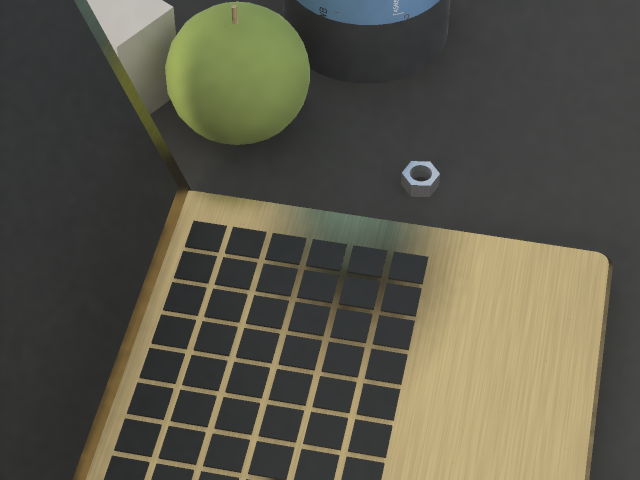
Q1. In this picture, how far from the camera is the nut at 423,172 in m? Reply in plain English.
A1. 0.773 m, roughly.

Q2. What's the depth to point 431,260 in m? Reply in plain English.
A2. I'd estimate 0.725 m.

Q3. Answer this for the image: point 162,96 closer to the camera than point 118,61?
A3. no

